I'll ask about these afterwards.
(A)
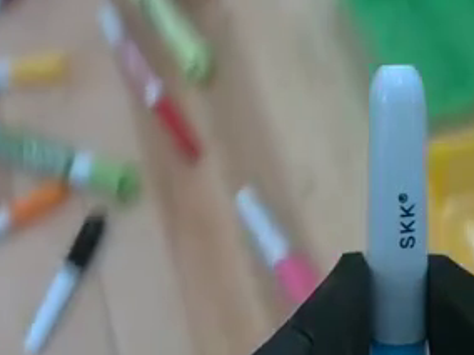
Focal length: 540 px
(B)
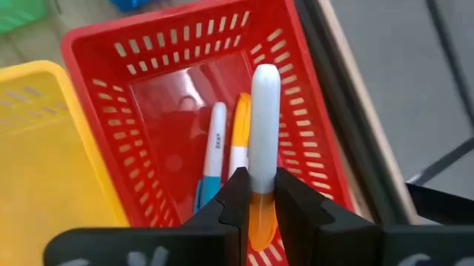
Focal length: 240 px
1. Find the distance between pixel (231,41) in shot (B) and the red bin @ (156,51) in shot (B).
5.0 centimeters
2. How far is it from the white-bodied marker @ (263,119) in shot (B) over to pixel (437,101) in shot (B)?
152.4 centimeters
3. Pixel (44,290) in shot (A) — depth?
35.4 centimeters
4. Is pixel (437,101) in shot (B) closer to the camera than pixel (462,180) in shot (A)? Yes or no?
No
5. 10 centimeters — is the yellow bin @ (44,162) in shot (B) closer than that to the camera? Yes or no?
No
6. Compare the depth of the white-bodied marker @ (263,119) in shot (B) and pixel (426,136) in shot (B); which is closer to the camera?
The white-bodied marker @ (263,119) in shot (B)
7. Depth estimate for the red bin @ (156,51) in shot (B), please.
13.7 centimeters
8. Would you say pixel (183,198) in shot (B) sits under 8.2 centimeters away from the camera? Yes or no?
No
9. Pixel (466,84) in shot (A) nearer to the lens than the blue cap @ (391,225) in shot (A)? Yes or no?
No
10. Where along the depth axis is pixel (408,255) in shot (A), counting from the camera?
9.1 centimeters
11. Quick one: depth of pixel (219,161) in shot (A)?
34.9 centimeters
